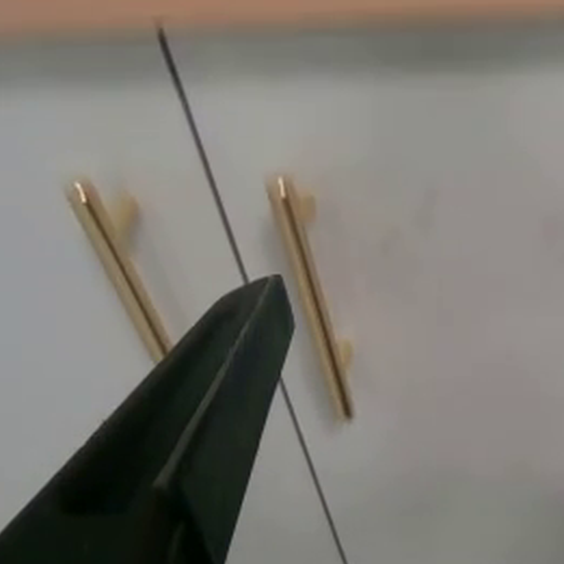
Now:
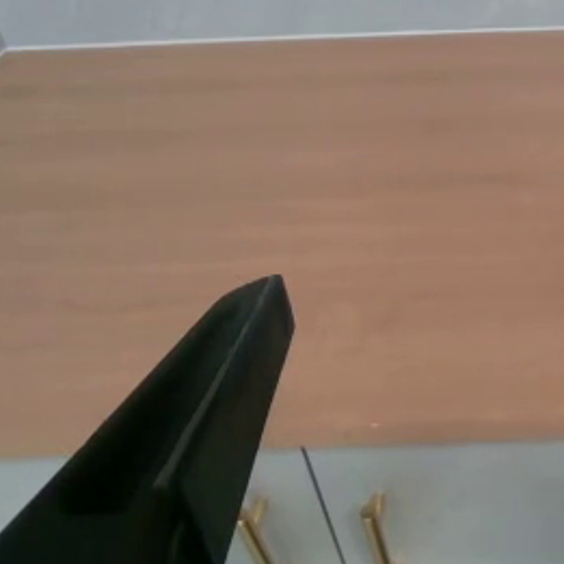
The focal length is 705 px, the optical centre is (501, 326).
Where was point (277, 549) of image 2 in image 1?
[157, 280]
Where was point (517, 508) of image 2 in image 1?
[514, 189]
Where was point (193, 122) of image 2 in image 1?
out of view
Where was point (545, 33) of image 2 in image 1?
out of view
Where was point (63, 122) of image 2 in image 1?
out of view
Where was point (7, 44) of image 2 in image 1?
out of view
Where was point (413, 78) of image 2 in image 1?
out of view
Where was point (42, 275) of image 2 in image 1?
out of view
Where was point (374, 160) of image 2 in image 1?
out of view
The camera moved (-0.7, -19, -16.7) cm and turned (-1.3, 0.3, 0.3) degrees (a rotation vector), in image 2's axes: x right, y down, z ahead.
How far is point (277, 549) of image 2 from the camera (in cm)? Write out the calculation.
Match in image 1: (157, 280)
Lens distortion: small
Corrected for the turn = (157, 280) rotated by (1.3, -0.3, -0.3) degrees = (152, 266)
Disparity in y = 266 - 549 = -283 px
Pixels from centre = 266 - 326 = -60 px
Depth = (focal length × move down - pixels from centre × move ahead) / disparity = (705 × (-19) - (-60) × (-16.7)) / (-283) = (-13395 - 1002) / (-283) = -14397 / (-283) = 50.9 cm
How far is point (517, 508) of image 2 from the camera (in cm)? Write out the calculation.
Match in image 1: (514, 189)
Lens distortion: small
Corrected for the turn = (514, 189) rotated by (1.3, -0.3, -0.3) degrees = (510, 172)
Disparity in y = 172 - 508 = -336 px
Pixels from centre = 172 - 326 = -154 px
Depth = (focal length × move down - pixels from centre × move ahead) / disparity = (705 × (-19) - (-154) × (-16.7)) / (-336) = (-13395 - 2571.8) / (-336) = -15966.8 / (-336) = 47.5 cm
